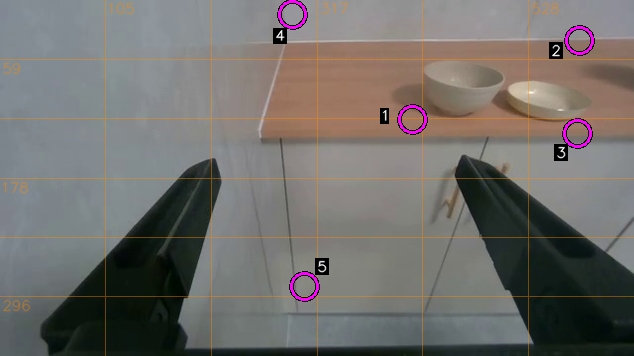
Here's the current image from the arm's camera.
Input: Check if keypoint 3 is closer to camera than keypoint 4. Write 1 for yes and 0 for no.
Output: 1
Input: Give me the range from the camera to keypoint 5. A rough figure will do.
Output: 94 cm
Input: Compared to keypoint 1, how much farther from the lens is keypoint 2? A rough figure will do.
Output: 30 cm
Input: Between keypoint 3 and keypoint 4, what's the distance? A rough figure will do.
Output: 73 cm
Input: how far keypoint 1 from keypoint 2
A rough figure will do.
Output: 71 cm
